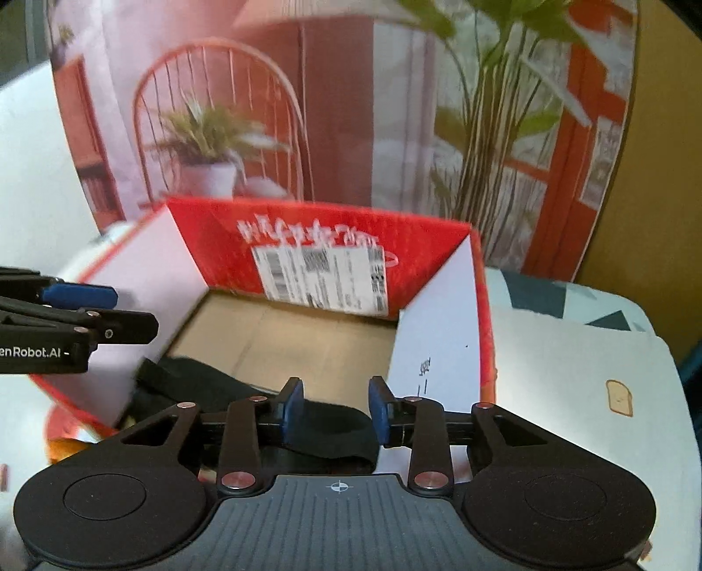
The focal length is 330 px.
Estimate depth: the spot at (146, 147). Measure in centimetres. 58 cm
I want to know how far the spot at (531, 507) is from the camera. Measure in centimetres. 4 cm
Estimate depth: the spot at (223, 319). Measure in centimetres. 35 cm
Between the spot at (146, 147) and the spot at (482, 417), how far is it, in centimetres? 79 cm
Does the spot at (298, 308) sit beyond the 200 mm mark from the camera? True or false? true
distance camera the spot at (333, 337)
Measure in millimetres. 333 mm
